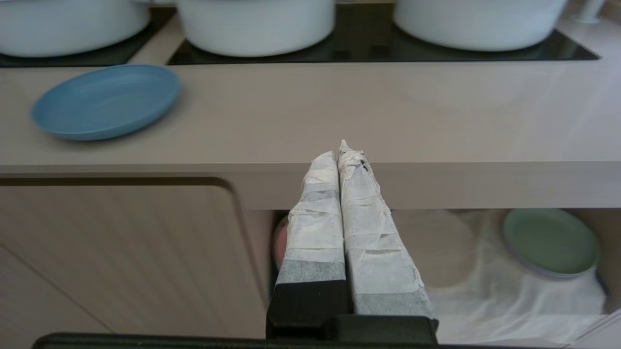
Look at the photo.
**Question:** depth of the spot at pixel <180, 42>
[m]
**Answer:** 0.644m

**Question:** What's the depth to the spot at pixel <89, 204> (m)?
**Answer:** 0.431m

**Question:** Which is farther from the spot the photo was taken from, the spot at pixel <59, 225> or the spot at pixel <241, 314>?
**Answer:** The spot at pixel <241, 314>

